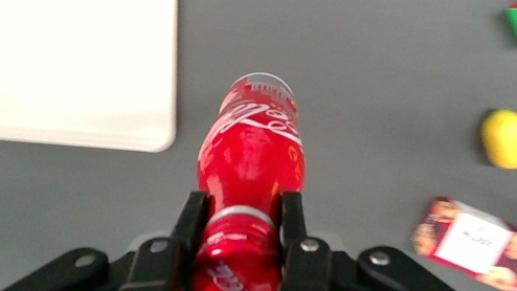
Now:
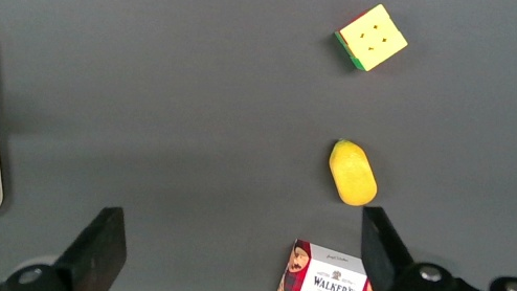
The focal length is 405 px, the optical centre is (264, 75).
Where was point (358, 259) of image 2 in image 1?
[497, 217]
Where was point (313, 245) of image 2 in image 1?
[455, 201]
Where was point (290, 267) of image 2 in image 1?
[436, 218]
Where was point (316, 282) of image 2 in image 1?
[462, 233]
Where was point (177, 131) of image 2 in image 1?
[346, 87]
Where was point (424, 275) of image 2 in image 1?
on the gripper
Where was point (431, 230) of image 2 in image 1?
out of view
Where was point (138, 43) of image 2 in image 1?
[320, 2]
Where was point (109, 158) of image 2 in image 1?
hidden
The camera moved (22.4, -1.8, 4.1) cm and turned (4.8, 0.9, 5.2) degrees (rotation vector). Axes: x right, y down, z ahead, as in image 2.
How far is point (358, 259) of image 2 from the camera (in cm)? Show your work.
Same point in image 1: (497, 217)
Lens distortion: small
With the camera's turn undone = (497, 217) rotated by (-4.8, -0.9, -5.2) degrees = (509, 232)
Disparity in x = 509 - 358 = 151 px
Pixels from centre = 509 - 264 = 245 px
Depth = (focal length × move right - pixels from centre × move ahead) / disparity = (405 × 22.4 - 245 × 4.1) / 151 = (9072 - 1004.5) / 151 = 8067.5 / 151 = 53.4 cm
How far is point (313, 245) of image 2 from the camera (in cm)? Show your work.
Same point in image 1: (455, 201)
Lens distortion: small
With the camera's turn undone = (455, 201) rotated by (-4.8, -0.9, -5.2) degrees = (465, 220)
Disparity in x = 465 - 313 = 152 px
Pixels from centre = 465 - 264 = 201 px
Depth = (focal length × move right - pixels from centre × move ahead) / disparity = (405 × 22.4 - 201 × 4.1) / 152 = (9072 - 824.1) / 152 = 8247.9 / 152 = 54.3 cm
